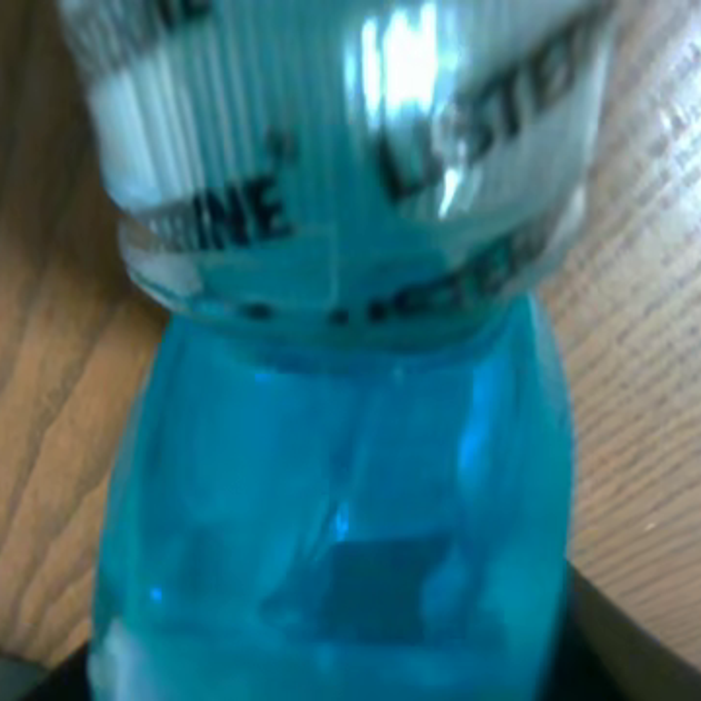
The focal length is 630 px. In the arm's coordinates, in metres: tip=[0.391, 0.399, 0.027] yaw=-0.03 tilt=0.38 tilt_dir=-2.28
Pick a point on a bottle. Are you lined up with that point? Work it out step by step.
Bottle: at (345, 139)
Where the gripper would land: (387, 417)
Error right in the image ~ -0.004 m
Error up in the image ~ 0.062 m
Image right, in the arm's axes = (cos(yaw), sin(yaw)) = (cos(-0.03), sin(-0.03)) = (1.000, -0.030)
Image up, in the arm's axes = (-sin(yaw), cos(yaw)) = (0.030, 1.000)
Move = error right * image right + error up * image up = -0.004 * (1.000, -0.030) + 0.062 * (0.030, 1.000) = (-0.002, 0.062) m
Target = tip + move = (0.391, 0.399) + (-0.002, 0.062) = (0.389, 0.461) m
Length of the move = sqrt((-0.002)**2 + 0.062**2) = 0.062 m
Lined up (within 0.02 m)? 0.062 >= 0.02, so no
